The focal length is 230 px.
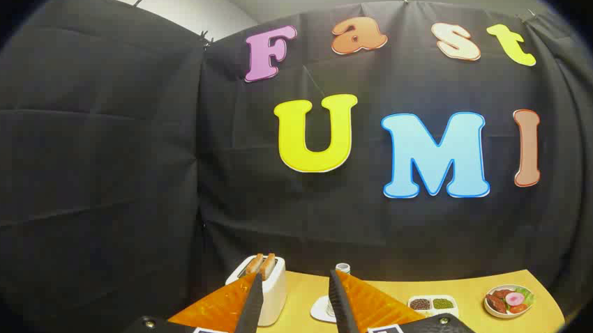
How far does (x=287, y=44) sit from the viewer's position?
89.1 cm

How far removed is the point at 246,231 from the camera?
2.948ft

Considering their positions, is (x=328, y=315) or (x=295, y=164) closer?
(x=328, y=315)

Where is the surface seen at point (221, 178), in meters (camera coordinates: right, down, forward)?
(-0.325, 0.057, 0.954)

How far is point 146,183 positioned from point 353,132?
0.81 m

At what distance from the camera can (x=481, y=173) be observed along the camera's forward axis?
0.56 m

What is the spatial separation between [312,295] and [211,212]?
2.015 feet

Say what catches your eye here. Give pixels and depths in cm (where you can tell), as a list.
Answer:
- white toaster (271, 287): 45.0 cm
- small tray (436, 302): 46.3 cm
- food bowl (509, 301)

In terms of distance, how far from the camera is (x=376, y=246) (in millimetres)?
702

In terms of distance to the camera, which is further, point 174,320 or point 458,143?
point 458,143

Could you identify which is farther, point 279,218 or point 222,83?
point 222,83

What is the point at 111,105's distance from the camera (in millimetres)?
607

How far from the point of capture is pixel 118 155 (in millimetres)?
649

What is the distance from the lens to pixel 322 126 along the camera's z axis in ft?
2.64

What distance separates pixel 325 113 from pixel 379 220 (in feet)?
1.53

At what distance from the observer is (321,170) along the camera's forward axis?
78.9 cm

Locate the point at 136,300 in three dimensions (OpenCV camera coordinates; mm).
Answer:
(-653, 599, 588)

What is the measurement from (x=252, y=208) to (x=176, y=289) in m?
0.58
